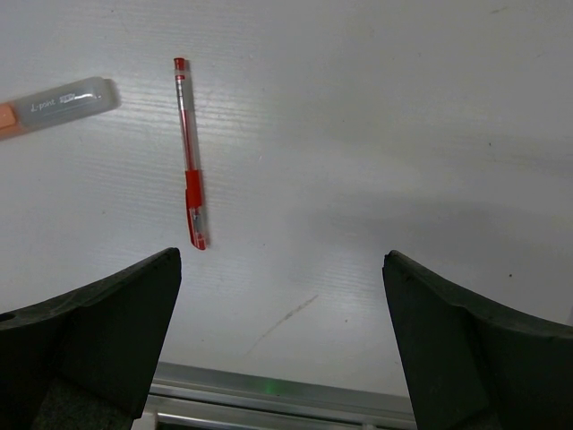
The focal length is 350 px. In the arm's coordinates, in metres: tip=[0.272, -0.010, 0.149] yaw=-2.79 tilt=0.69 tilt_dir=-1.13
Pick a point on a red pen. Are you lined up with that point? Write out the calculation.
Red pen: pixel (193, 193)
Going straight down, the gripper lands at: (300, 204)
Error right in the picture ≈ -0.085 m
Error up in the picture ≈ 0.010 m
Picture right, in the arm's axes = (cos(yaw), sin(yaw)) = (cos(-2.79), sin(-2.79)) = (-0.939, -0.344)
Picture up, in the arm's axes = (-sin(yaw), cos(yaw)) = (0.344, -0.939)
Move = error right · picture right + error up · picture up = -0.085 · (-0.939, -0.344) + 0.010 · (0.344, -0.939) = (0.083, 0.020) m
Goal = tip + move = (0.272, -0.010) + (0.083, 0.020) = (0.355, 0.010) m
Distance to move = √(0.083² + 0.020²) = 0.085 m
Lined up (within 0.02 m)? 0.085 ≥ 0.02, so no
